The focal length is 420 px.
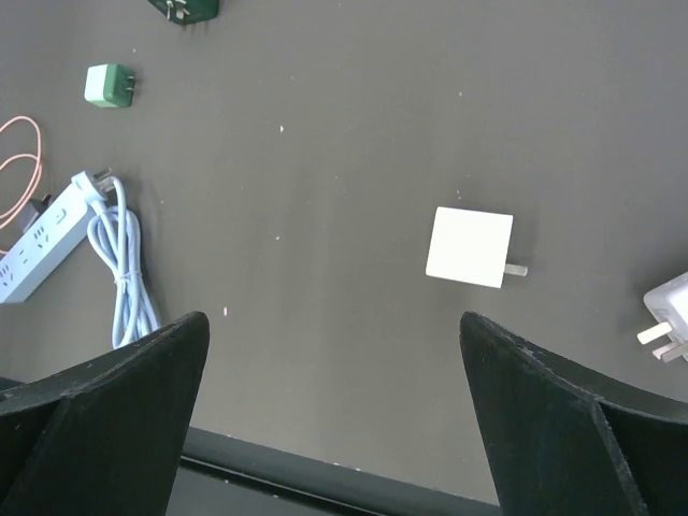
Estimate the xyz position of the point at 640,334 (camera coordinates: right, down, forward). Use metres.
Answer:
(0.199, 0.049, 0.279)

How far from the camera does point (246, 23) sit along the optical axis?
1.417 feet

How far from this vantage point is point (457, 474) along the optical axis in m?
0.329

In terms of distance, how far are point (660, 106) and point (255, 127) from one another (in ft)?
1.112

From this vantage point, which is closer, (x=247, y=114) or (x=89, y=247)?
(x=247, y=114)

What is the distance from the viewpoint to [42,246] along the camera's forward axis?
46.9cm

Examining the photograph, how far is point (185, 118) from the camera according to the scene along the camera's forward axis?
449 millimetres

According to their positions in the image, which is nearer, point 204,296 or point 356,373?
point 356,373

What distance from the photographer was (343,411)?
0.364 m

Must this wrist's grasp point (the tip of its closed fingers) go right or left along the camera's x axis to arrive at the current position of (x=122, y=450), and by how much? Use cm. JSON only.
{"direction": "left", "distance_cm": 4.4}

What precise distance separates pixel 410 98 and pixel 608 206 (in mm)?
181

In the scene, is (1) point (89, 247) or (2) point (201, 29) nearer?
(2) point (201, 29)

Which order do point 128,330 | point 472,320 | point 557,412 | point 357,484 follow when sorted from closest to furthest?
point 557,412 < point 472,320 < point 357,484 < point 128,330

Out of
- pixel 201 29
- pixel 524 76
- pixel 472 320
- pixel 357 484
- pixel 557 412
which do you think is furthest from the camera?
pixel 201 29

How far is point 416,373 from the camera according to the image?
346 mm

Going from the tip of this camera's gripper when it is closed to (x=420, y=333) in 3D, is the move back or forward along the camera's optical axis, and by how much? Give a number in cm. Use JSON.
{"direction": "forward", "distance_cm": 19.8}

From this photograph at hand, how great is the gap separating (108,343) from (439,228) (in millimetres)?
379

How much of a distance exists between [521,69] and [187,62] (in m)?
0.341

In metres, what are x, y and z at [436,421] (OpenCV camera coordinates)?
(0.075, 0.129, 0.337)

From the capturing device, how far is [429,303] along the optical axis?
0.347 metres

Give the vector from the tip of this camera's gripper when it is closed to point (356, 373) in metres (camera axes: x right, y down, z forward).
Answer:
(0.014, 0.076, 0.214)

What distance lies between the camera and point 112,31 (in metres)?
0.498

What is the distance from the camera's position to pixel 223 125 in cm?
43.2

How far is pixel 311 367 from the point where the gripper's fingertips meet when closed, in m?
0.242

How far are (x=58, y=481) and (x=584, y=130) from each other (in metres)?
0.365

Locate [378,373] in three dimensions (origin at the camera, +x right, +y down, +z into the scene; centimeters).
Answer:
(3.0, 9.5, 35.6)

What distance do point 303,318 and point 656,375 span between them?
27.2 centimetres
